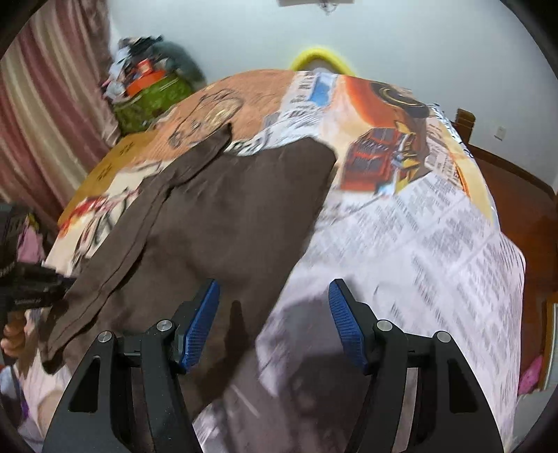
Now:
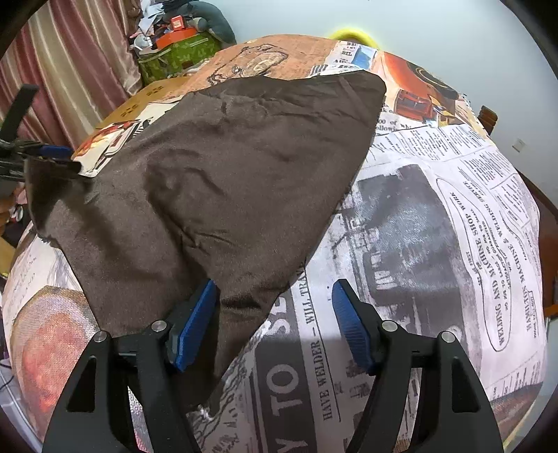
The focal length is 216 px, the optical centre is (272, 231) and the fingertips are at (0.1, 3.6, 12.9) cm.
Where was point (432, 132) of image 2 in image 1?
[385, 205]
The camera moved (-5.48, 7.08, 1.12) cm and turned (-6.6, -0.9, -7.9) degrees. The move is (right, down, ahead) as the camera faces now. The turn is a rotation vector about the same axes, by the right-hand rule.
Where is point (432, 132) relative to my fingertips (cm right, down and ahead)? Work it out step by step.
Match in image 1: (385, 205)
Lens distortion: too large to triangulate
Depth ≈ 15.5 cm
Right of the camera ≈ 16.0 cm
Down from the camera ≈ -9.9 cm
Offset = (right, down, depth) - fingertips = (16.0, -9.9, 15.5) - (0.1, 3.6, 12.9) = (15.9, -13.5, 2.6) cm
Between the fingers? no
